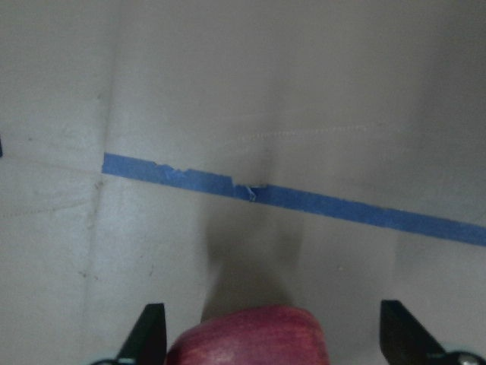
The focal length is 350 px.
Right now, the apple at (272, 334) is 0.021 m from the gripper tips.
